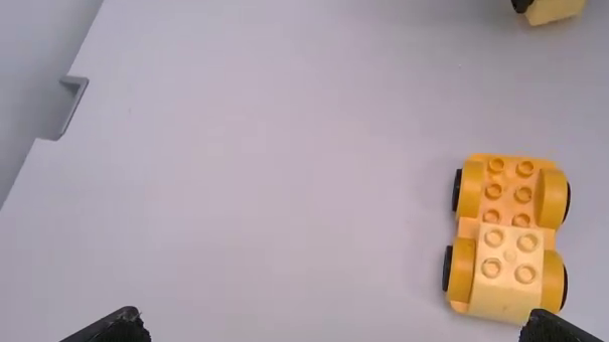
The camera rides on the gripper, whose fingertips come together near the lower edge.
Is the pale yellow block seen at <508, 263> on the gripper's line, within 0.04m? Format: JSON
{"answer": false}
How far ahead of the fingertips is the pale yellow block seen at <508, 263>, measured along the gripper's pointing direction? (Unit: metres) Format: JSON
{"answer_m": 0.091}
